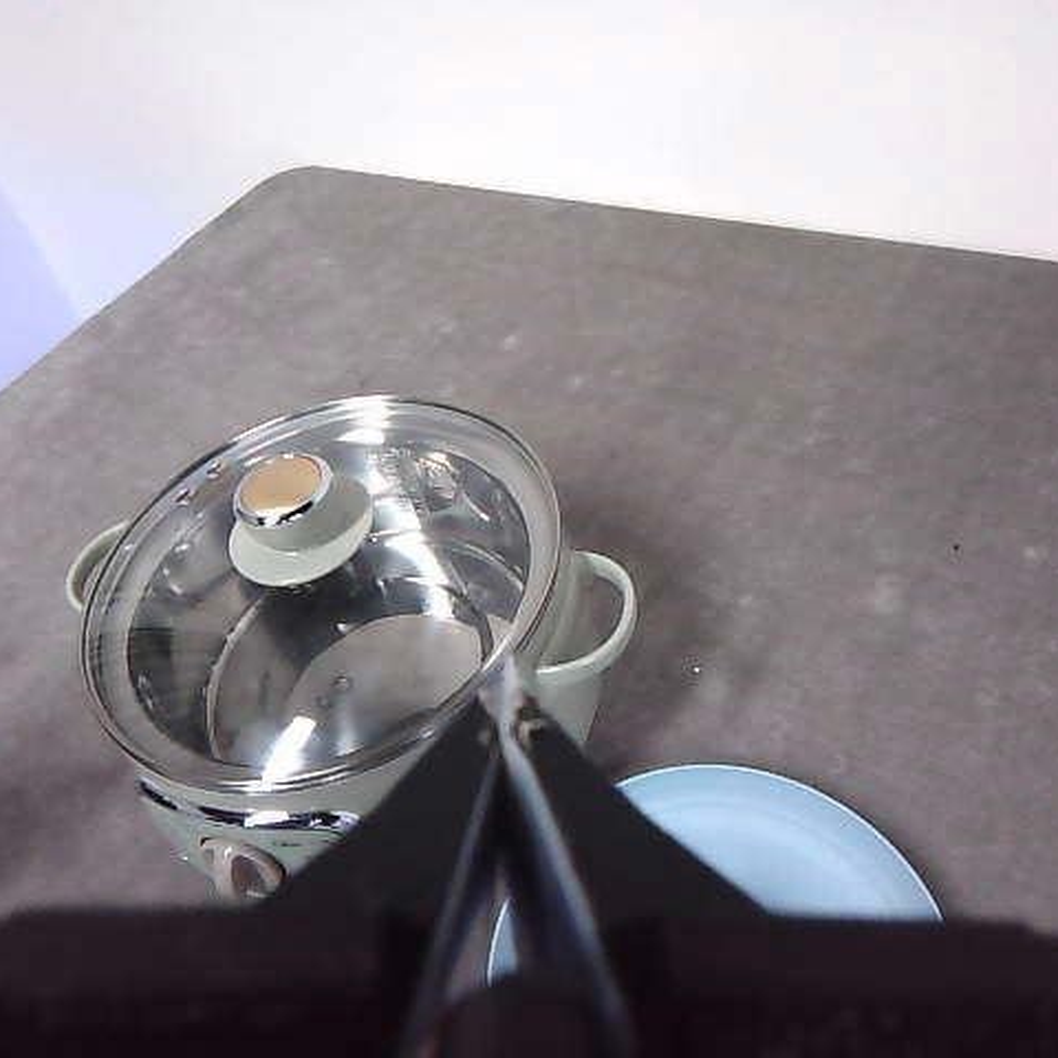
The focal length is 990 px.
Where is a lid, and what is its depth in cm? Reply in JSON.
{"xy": [402, 527], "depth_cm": 56.9}
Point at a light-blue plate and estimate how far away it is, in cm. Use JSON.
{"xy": [768, 832], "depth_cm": 47.9}
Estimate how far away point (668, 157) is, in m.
0.85
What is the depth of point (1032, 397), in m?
0.64
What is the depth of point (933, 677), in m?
0.52
